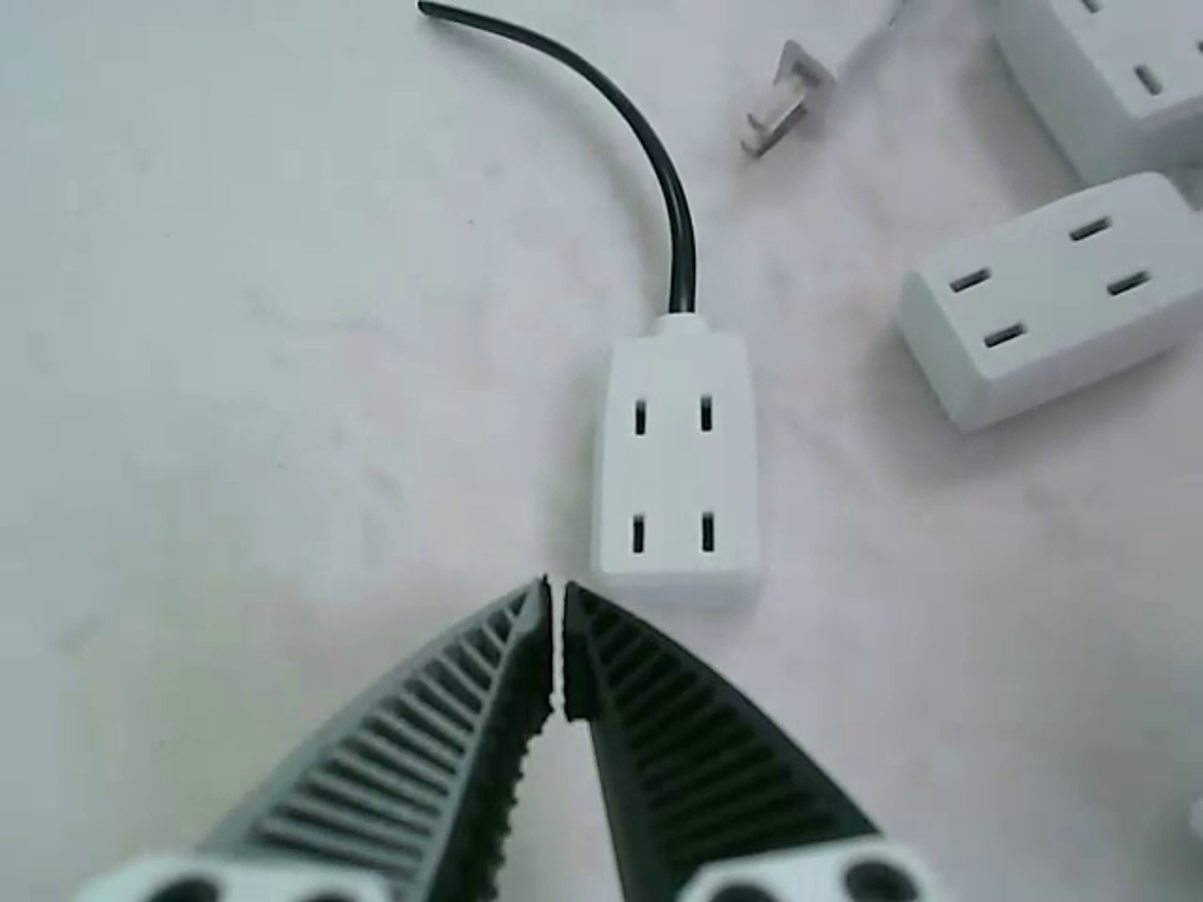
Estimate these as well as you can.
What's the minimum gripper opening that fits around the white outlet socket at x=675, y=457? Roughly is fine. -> Close to 3cm.
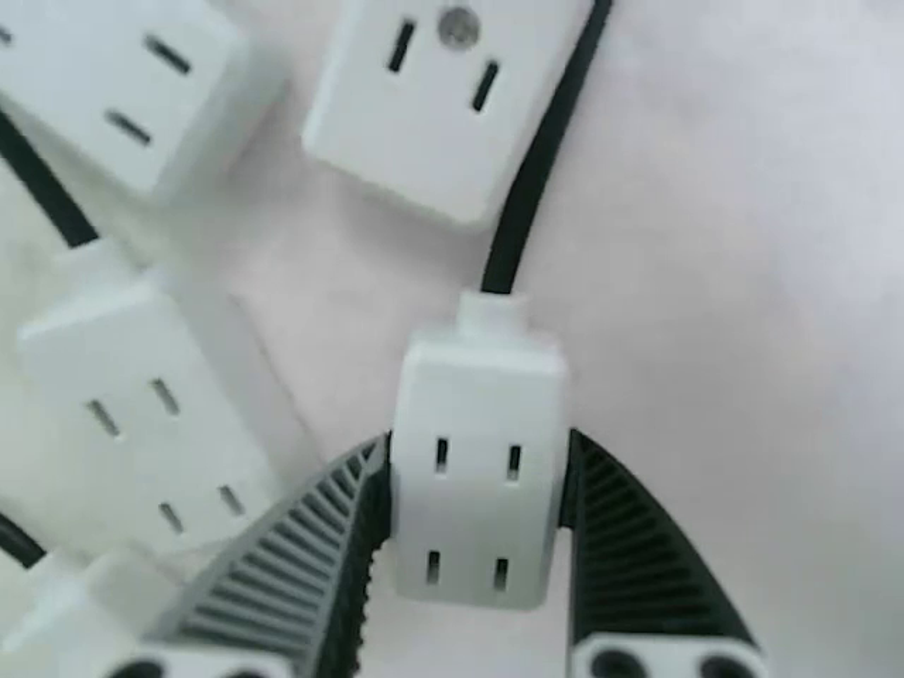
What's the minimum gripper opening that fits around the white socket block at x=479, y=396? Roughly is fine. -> Close to 3cm.
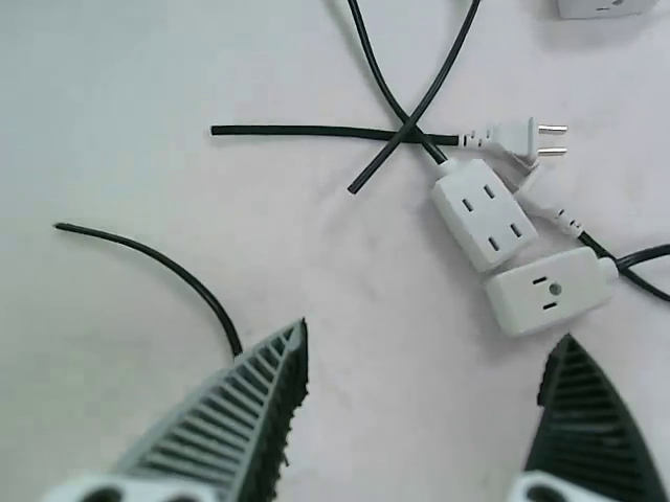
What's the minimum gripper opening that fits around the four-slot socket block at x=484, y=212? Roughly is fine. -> Close to 3cm.
